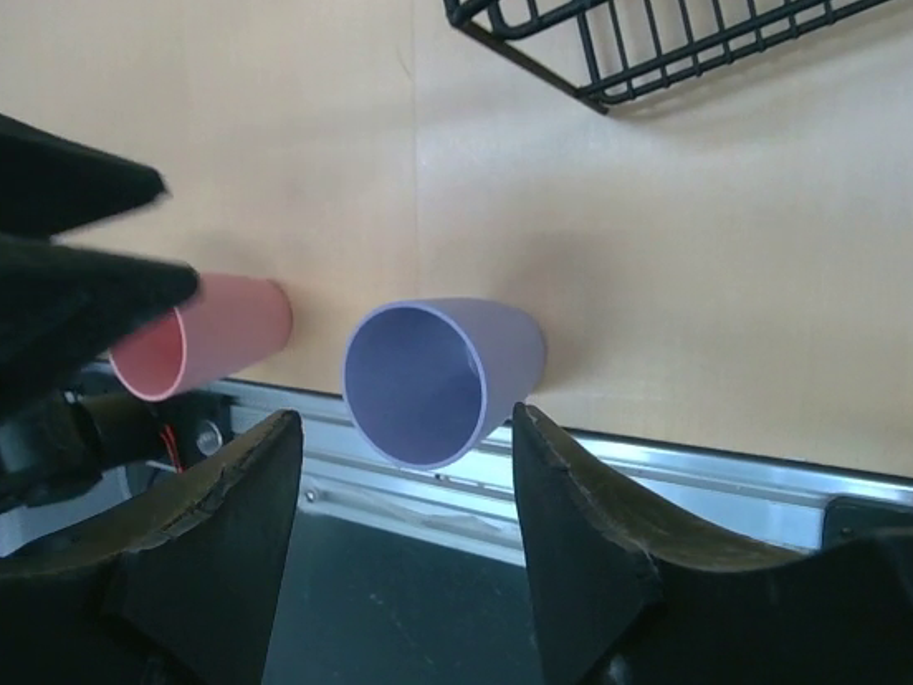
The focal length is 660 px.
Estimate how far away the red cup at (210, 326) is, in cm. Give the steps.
Actual size ~ 11.8 cm
Endpoints: (116, 371), (283, 293)
Size in pixels = sqrt((283 - 116)**2 + (371 - 293)**2) = 184 px
Depth = focal length * actual size / size in pixels = 660 * 11.8 / 184 = 42.3 cm
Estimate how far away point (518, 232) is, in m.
0.373
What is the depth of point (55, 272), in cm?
18.8
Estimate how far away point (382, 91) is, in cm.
40.3
